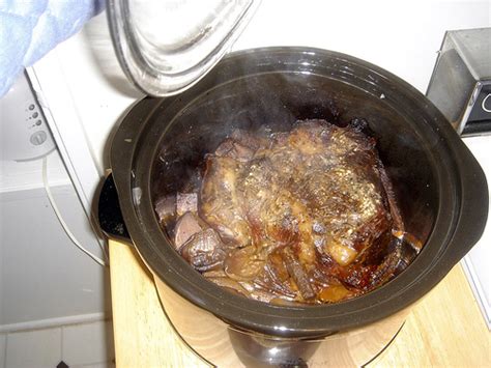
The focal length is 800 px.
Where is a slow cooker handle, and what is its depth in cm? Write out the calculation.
Position in the image: (469, 209)
Opposite edges: (456, 263), (474, 159)
Size in the image = sqrt((474 - 456)**2 + (263 - 159)**2) = 106 px
True size ~ 8.7 cm
Depth = focal length * true size / size in the image = 800 * 8.7 / 106 = 65.7 cm
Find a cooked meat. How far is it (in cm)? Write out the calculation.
Position in the image: (295, 215)
Opposite edges: (177, 223), (397, 210)
Size in the image = sqrt((397 - 177)**2 + (223 - 210)**2) = 220 px
True size ~ 20.4 cm
Depth = focal length * true size / size in the image = 800 * 20.4 / 220 = 74.2 cm
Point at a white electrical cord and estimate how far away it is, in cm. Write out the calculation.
Position in the image: (61, 219)
Opposite edges: (42, 158), (103, 265)
Size in the image = sqrt((103 - 42)**2 + (265 - 158)**2) = 123 px
True size ~ 14.4 cm
Depth = focal length * true size / size in the image = 800 * 14.4 / 123 = 93.7 cm
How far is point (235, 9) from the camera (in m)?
0.68
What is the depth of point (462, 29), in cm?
82.2
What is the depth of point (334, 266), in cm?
72.8
